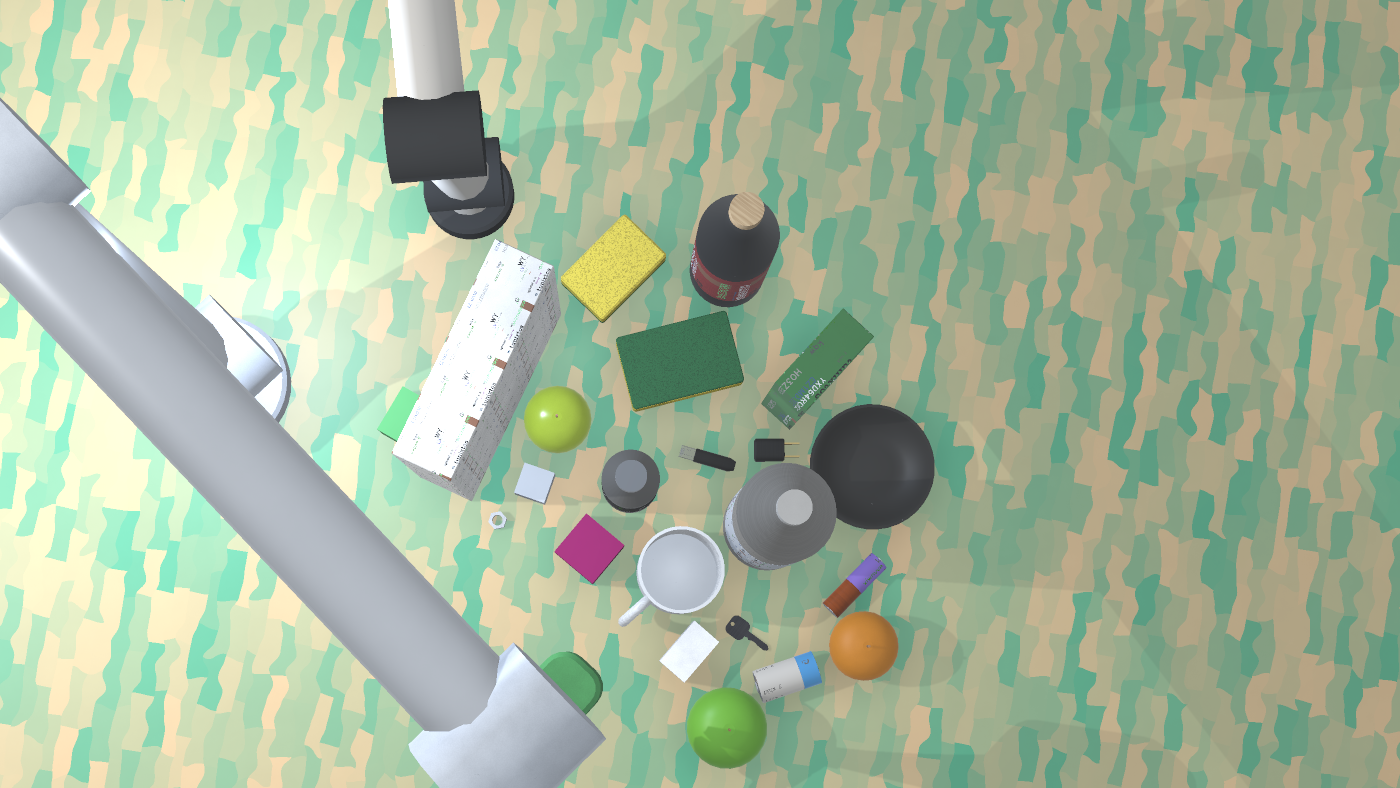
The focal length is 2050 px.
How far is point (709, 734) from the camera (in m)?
1.950
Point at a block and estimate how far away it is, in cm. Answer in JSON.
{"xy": [689, 651], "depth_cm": 199.2}
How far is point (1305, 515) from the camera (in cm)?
206.8
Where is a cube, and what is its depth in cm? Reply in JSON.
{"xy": [534, 483], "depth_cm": 200.7}
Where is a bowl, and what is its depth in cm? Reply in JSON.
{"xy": [874, 465], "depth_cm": 205.1}
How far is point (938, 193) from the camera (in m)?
2.090
